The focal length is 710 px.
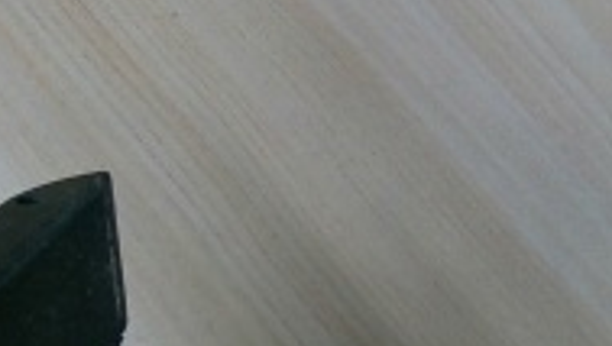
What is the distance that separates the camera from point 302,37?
0.159m

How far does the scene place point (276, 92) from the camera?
0.157m

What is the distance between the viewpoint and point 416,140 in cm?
15.4

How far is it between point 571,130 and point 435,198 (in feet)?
0.116

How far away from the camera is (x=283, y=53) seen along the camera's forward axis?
158mm

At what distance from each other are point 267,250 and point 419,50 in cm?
5.6

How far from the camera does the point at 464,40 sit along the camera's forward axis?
0.520 ft

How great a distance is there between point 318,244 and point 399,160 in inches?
1.00

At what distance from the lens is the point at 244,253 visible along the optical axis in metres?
0.150

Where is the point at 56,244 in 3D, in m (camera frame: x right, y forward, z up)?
(-0.026, 0.079, -0.008)

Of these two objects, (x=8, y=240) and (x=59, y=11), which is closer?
(x=8, y=240)

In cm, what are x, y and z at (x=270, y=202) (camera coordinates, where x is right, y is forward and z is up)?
(-0.7, 15.2, -0.6)

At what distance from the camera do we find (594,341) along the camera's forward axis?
5.71 inches

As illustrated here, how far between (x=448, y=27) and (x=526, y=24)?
0.061ft

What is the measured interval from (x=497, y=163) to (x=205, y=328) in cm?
7.1

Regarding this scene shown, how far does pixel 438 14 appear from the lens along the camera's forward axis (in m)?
0.160

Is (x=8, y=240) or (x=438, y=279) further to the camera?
(x=438, y=279)

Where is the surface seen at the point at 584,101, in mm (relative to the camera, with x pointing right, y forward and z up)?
(64, 155, 16)

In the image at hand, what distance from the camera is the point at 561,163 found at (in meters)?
0.152

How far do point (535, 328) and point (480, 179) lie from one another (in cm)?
3.4

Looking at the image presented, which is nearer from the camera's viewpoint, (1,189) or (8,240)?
(8,240)
